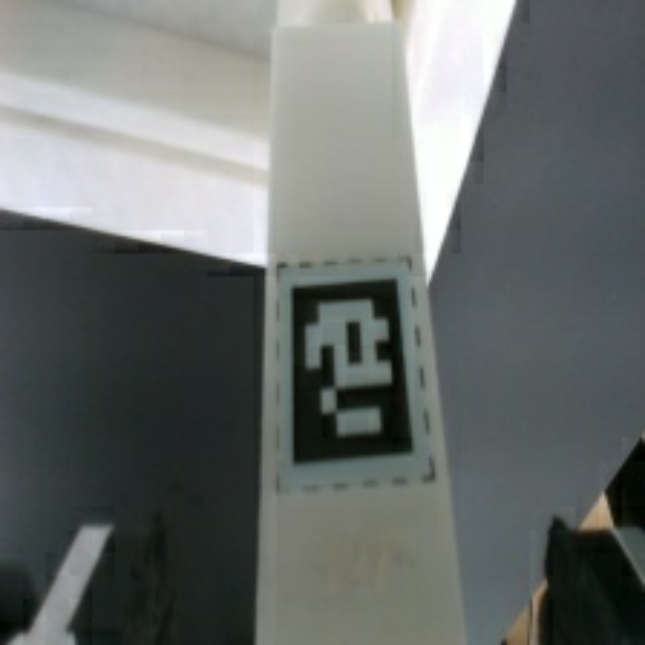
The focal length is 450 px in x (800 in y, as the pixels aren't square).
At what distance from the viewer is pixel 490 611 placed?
365mm

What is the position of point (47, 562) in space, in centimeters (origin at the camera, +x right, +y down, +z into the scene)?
(-18.9, 9.4, 30.9)

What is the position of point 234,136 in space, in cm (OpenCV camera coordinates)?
(-2.8, -3.1, 13.7)

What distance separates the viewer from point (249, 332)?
0.712ft

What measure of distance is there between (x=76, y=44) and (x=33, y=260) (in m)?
0.082

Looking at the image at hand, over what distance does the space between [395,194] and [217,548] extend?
9.94 inches

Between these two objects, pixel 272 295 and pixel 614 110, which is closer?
pixel 272 295

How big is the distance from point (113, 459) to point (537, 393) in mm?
234

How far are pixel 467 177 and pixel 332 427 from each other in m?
0.126

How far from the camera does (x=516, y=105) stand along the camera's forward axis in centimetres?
16.9

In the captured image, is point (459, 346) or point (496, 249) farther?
point (459, 346)

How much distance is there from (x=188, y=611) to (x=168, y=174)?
0.860 ft

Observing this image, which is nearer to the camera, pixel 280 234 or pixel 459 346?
pixel 280 234

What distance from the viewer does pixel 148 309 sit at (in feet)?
0.684

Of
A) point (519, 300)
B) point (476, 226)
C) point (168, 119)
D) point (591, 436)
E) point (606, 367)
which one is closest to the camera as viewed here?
point (168, 119)

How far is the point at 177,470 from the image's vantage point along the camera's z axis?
0.266m

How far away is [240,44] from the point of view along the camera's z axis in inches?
6.00

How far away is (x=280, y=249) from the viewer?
0.291 ft

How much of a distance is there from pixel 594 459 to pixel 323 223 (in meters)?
0.251

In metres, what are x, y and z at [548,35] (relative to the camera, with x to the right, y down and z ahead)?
(0.077, -0.055, 0.158)

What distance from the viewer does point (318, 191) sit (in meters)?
0.093

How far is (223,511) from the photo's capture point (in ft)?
0.938

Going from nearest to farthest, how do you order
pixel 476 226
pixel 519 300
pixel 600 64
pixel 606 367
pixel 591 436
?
pixel 600 64 < pixel 476 226 < pixel 519 300 < pixel 606 367 < pixel 591 436
